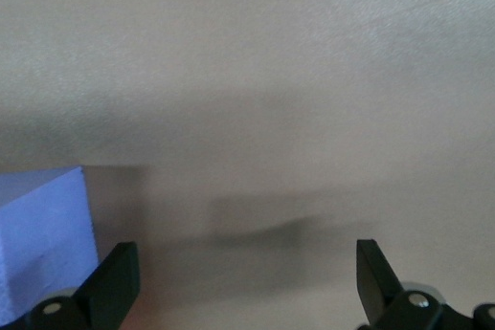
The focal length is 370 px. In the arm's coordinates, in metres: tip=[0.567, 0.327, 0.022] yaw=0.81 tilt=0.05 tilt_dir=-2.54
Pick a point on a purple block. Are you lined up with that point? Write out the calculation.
Purple block: at (28, 234)
Where the gripper would land: (252, 225)
Error right in the image: about -0.085 m
Error up in the image: about 0.014 m, ignoring height (the point only appears below the landing spot because of the viewpoint)
Image right, in the arm's axes = (cos(yaw), sin(yaw)) = (cos(0.81), sin(0.81)) = (0.689, 0.724)
Image up, in the arm's axes = (-sin(yaw), cos(yaw)) = (-0.724, 0.689)
Move = error right * image right + error up * image up = -0.085 * (0.689, 0.724) + 0.014 * (-0.724, 0.689) = (-0.069, -0.052) m
Target = tip + move = (0.567, 0.327) + (-0.069, -0.052) = (0.498, 0.275) m
Length of the move = sqrt((-0.069)^2 + (-0.052)^2) = 0.086 m
Lined up (within 0.02 m)? 0.086 >= 0.02, so no
